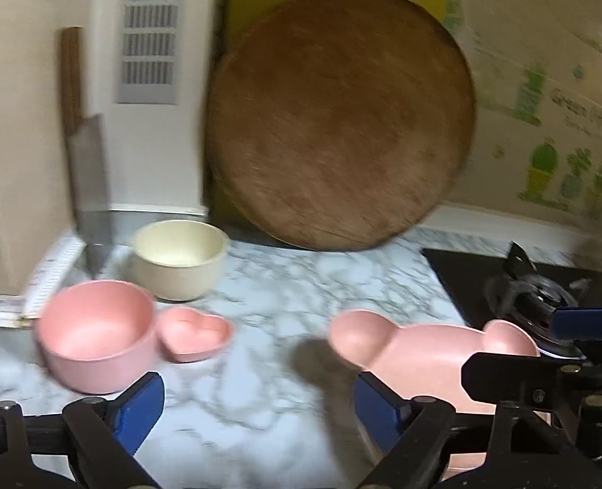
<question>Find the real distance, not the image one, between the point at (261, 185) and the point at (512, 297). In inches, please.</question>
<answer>14.6 in</answer>
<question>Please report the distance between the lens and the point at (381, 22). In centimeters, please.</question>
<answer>43.4 cm</answer>
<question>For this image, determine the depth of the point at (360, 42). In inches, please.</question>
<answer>17.5 in</answer>
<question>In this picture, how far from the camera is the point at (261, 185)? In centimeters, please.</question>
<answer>52.1 cm</answer>
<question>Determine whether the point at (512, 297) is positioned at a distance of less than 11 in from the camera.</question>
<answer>no</answer>
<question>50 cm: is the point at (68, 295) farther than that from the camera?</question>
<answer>no</answer>
